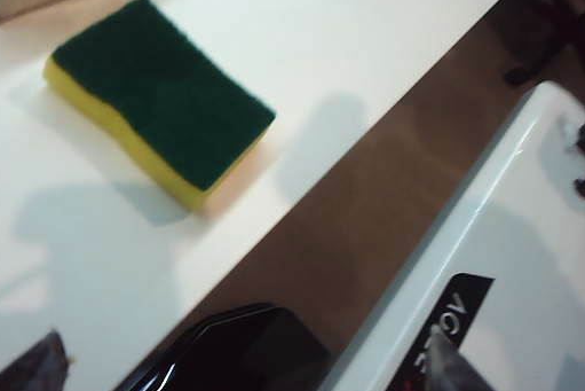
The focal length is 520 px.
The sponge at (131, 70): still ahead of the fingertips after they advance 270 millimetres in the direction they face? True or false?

False

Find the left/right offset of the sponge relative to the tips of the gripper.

78 millimetres left

